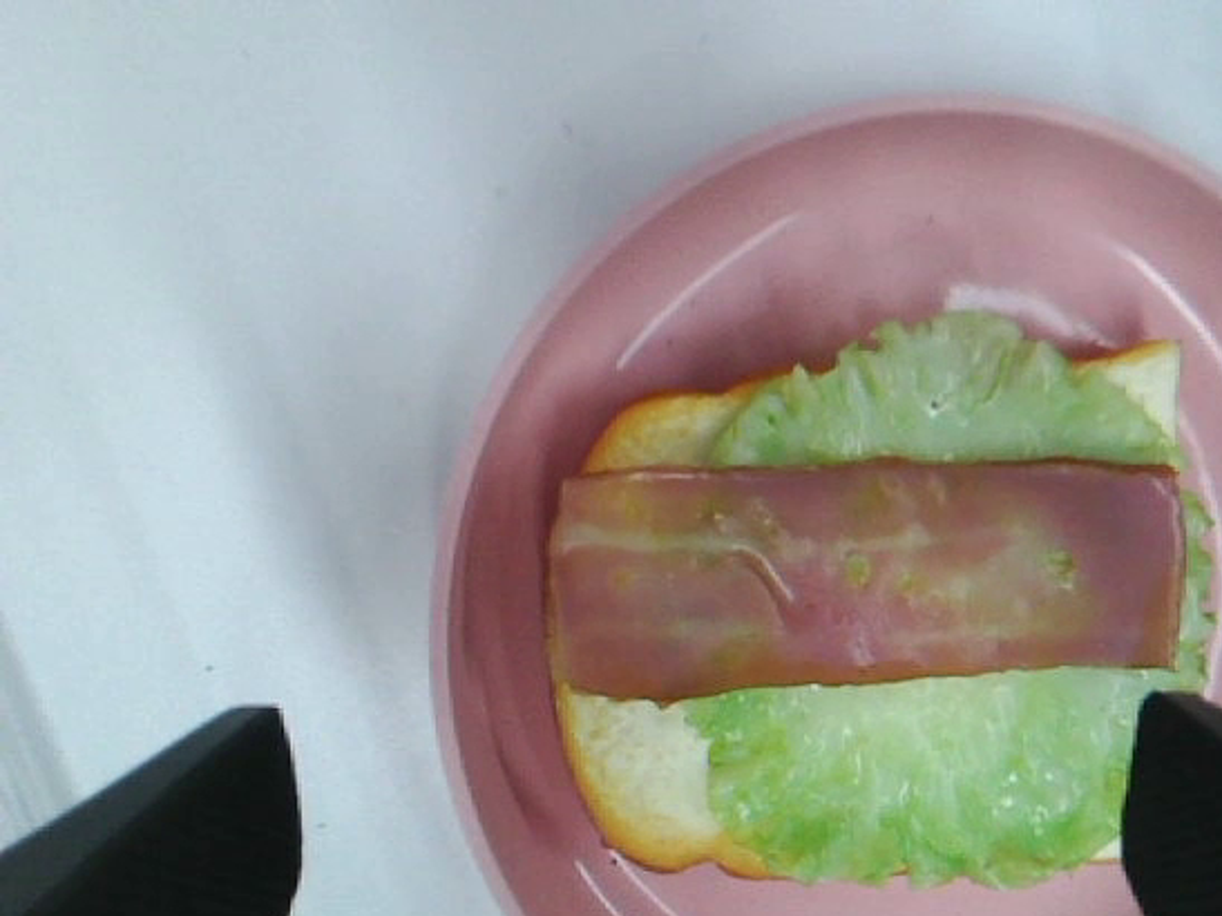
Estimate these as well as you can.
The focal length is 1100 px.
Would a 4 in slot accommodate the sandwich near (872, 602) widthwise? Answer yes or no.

No.

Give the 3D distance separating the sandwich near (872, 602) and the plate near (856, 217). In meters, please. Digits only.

0.078

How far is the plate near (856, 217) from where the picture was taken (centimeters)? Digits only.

22.6

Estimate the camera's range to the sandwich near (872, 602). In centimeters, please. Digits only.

21.4

